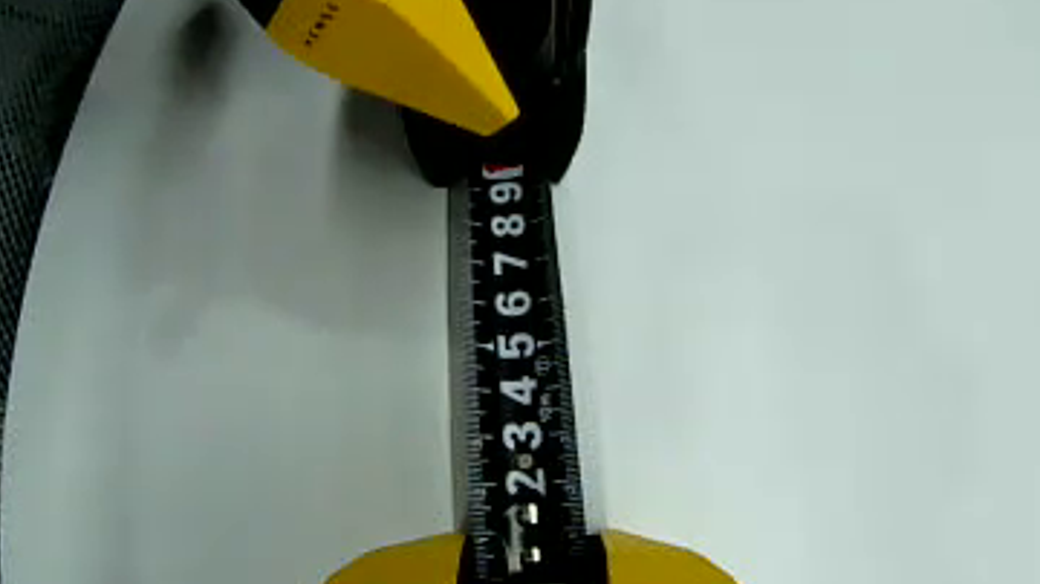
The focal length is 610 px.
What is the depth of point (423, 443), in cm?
13.0
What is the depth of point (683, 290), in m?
0.145
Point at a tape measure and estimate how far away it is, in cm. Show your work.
Position in the image: (509, 348)
Edge pixels: (459, 380), (568, 371)
Size in pixels = √((568 - 459)² + (380 - 371)²) = 109 px
True size ≈ 2.2 cm
Depth = focal length × true size / size in pixels = 610 × 2.2 / 109 = 12.3 cm
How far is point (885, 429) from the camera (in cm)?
12.9
